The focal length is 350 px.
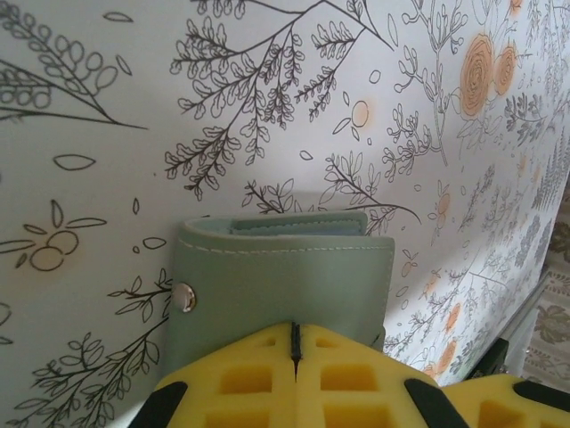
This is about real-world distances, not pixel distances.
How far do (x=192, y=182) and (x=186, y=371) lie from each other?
0.133ft

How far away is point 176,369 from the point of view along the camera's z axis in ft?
0.28

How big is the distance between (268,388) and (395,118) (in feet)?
0.35

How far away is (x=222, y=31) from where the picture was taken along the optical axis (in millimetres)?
77

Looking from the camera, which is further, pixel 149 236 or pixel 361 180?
pixel 361 180

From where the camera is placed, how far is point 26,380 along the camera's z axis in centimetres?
6.7

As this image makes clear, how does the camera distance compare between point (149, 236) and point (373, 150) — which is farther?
point (373, 150)

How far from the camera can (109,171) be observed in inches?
2.68

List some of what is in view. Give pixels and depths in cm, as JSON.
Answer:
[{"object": "card holder", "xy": [285, 272], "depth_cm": 8.6}]

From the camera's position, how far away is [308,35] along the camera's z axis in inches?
3.68

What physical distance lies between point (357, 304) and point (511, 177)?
0.733 ft

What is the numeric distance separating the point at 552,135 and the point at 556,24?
0.370ft

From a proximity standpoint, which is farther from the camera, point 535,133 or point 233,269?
point 535,133

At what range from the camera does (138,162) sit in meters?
0.07

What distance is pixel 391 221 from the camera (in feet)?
0.49

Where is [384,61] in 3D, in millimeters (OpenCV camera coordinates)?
(33, -53, 119)

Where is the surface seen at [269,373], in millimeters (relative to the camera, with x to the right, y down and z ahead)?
(-4, 32, 70)

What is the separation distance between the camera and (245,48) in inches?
3.21
